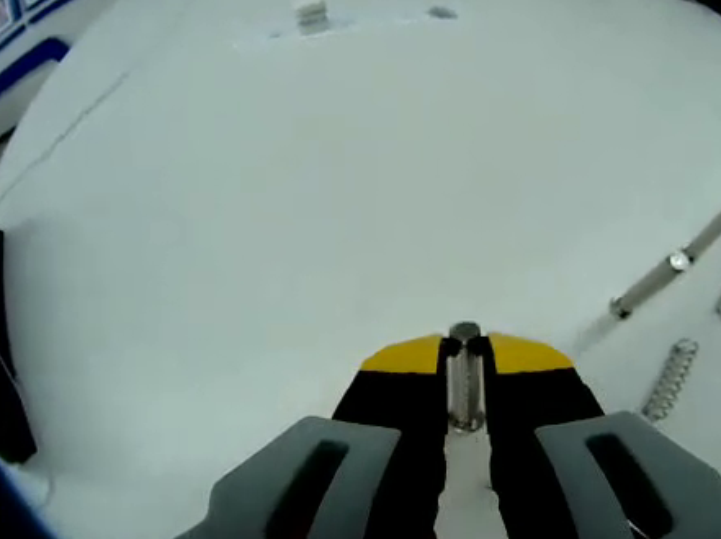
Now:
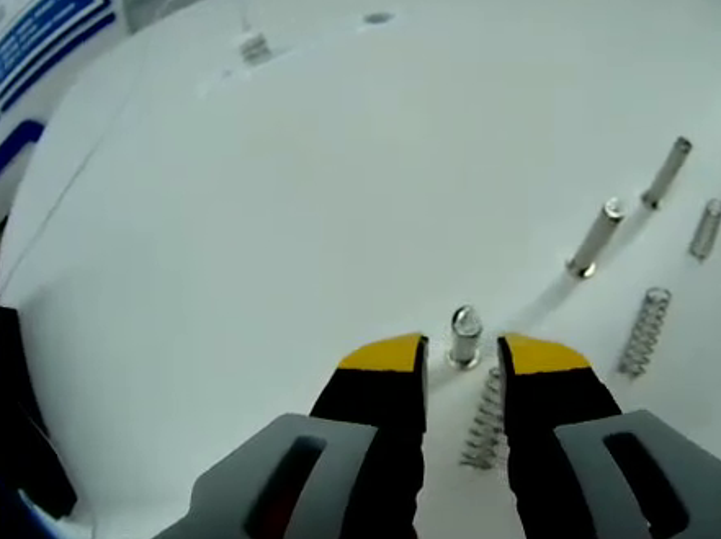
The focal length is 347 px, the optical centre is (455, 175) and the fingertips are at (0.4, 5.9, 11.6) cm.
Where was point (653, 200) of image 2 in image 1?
[691, 255]
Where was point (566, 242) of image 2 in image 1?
[611, 281]
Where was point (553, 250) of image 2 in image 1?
[598, 287]
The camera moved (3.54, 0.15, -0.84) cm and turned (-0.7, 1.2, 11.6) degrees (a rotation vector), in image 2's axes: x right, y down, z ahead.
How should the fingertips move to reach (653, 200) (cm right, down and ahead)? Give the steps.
Same point in image 1: (691, 255)
Lens distortion: too large to triangulate
Depth ≈ 21.6 cm
Right of the camera ≈ 14.0 cm
Down from the camera ≈ 1.8 cm
Offset = (right, down, depth) - fingertips = (14.0, 1.8, 21.6) - (0.4, 5.9, 11.6) = (13.6, -4.1, 10.0) cm
Would the fingertips close on that exact spot? no
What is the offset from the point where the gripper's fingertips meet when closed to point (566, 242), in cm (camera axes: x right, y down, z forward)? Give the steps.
Same point in image 1: (611, 281)
Lens distortion: too large to triangulate
Depth ≈ 20.2 cm
Right of the camera ≈ 6.8 cm
Down from the camera ≈ 4.1 cm
Offset = (right, down, depth) - fingertips = (6.8, 4.1, 20.2) - (0.4, 5.9, 11.6) = (6.4, -1.8, 8.6) cm
Would the fingertips close on that exact spot? no
